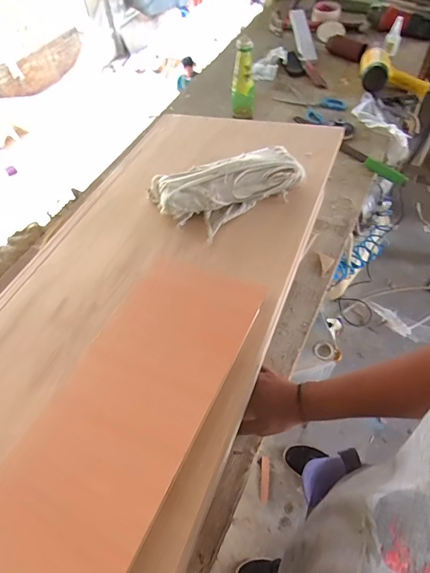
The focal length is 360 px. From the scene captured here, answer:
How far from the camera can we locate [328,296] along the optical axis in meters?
1.484

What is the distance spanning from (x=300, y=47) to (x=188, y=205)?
1018 mm

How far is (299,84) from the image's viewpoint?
1047mm

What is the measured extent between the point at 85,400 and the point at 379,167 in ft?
2.668

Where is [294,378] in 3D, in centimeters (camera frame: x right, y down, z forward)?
(24.7, 28.4, 111.0)

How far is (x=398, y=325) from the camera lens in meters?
1.542

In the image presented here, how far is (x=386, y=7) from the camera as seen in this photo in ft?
4.009

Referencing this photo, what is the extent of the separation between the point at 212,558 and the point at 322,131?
2.145ft

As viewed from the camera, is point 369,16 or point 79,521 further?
point 369,16

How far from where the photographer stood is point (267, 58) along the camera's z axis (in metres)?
1.146

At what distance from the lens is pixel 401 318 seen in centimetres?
157.0

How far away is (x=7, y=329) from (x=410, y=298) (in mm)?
1647

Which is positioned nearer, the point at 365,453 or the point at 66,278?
the point at 66,278

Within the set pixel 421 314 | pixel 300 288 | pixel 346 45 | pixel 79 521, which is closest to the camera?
pixel 79 521

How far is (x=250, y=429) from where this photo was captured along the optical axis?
0.531 meters

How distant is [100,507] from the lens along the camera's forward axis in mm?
290

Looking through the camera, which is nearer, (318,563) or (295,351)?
(318,563)

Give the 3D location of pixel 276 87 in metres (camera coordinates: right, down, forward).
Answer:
(0.181, -0.590, 1.066)

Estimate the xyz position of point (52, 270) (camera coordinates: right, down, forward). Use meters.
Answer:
(-0.226, -0.022, 0.499)

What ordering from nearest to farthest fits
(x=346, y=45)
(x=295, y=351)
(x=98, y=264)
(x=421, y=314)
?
1. (x=98, y=264)
2. (x=295, y=351)
3. (x=346, y=45)
4. (x=421, y=314)

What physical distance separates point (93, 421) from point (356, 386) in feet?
1.113

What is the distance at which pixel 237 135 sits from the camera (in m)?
0.660

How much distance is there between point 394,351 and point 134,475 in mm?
1369
